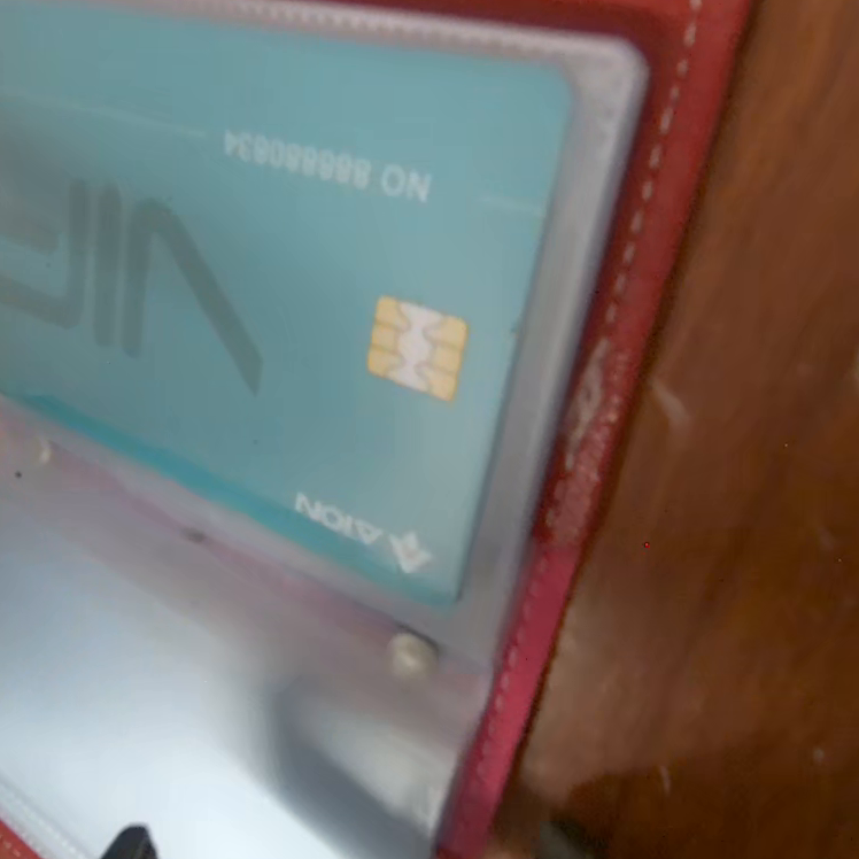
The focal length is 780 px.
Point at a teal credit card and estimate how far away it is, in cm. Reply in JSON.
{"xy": [258, 202], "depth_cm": 9.1}
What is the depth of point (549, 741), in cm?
9.1
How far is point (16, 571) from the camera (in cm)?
12.8
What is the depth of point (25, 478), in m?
0.125
